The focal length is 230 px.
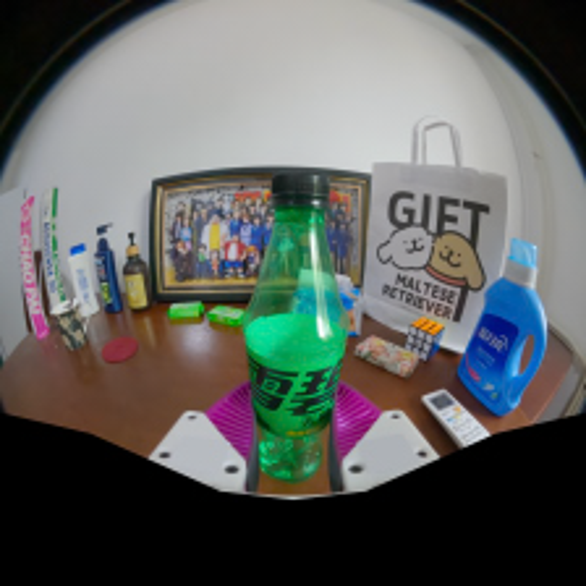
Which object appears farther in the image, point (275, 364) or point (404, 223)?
point (404, 223)

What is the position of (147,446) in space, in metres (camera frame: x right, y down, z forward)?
(-0.169, 0.179, 0.174)

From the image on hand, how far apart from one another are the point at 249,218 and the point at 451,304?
1.645 feet

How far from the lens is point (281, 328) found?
9.5 cm

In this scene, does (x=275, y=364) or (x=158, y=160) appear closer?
(x=275, y=364)

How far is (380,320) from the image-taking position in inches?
19.19

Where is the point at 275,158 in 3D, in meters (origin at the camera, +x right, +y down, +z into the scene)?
(-0.049, -0.380, 0.571)

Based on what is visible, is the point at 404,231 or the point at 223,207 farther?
the point at 223,207

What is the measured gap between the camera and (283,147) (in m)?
0.562

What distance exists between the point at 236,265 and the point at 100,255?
0.392m

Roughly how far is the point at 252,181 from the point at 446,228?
46.9cm

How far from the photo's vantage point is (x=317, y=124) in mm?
541

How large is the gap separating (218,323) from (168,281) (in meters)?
0.224

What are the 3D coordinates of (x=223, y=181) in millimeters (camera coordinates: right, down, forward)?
(-184, -291, 535)

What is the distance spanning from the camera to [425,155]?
14.20 inches

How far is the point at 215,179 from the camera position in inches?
20.66

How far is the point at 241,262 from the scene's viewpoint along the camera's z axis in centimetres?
57.4

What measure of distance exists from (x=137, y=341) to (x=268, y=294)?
0.431 m

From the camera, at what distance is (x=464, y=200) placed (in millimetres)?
289

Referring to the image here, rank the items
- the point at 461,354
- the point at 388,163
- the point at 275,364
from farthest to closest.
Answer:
the point at 388,163 > the point at 461,354 > the point at 275,364

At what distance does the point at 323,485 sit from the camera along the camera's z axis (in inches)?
6.25

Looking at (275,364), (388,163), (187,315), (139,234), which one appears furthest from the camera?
(139,234)

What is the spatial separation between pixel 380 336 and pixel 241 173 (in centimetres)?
50.5
